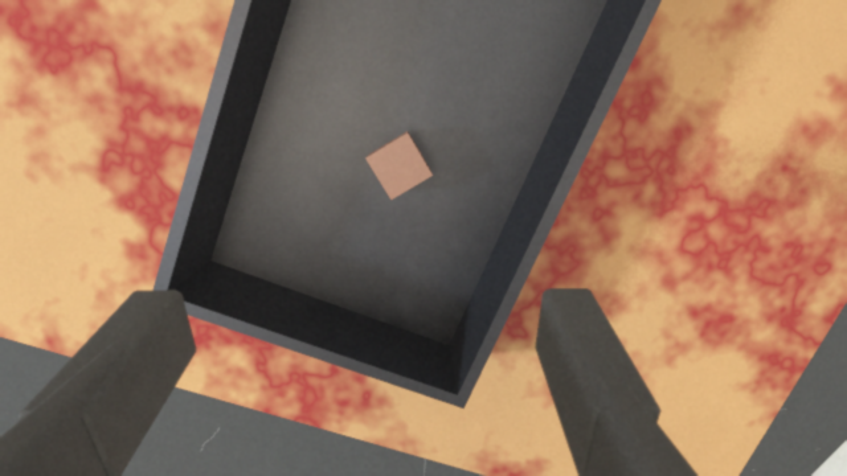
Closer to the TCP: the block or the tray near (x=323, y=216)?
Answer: block
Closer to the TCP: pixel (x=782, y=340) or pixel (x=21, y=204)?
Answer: pixel (x=21, y=204)
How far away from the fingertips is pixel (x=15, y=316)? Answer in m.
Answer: 0.232
